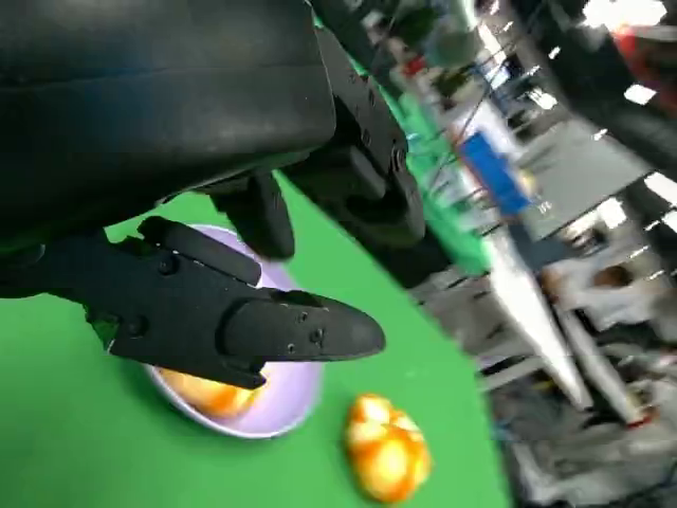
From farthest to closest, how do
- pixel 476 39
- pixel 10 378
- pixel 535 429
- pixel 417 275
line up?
pixel 535 429, pixel 476 39, pixel 417 275, pixel 10 378

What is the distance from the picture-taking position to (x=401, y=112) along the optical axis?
1258mm

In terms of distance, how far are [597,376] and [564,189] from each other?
1.63 metres

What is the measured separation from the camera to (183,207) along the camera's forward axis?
1.357ft

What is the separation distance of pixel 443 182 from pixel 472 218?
0.13 m

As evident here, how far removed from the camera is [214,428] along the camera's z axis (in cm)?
27.8

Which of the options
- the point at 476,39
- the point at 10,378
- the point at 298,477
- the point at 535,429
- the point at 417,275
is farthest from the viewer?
the point at 535,429

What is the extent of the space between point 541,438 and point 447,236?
223.3 centimetres

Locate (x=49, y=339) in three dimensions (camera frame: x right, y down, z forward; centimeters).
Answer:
(-18.1, 5.2, 25.3)

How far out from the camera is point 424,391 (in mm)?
589

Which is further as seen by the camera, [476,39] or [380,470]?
[476,39]

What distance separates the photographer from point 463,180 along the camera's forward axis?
3.621 ft

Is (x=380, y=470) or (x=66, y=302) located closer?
(x=66, y=302)

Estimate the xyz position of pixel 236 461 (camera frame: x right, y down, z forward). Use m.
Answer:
(-0.080, 0.153, 0.306)

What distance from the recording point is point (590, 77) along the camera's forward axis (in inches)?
186.06

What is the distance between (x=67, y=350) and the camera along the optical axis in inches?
10.13

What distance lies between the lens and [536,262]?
1697 millimetres

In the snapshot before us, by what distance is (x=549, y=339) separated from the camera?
1.45 m

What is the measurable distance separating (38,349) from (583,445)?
306.1 cm

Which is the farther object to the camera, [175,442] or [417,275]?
[417,275]

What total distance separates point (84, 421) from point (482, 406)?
0.64 m

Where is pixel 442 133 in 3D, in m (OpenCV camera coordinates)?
(0.347, -0.431, 1.467)

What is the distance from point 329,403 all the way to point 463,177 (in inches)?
33.02
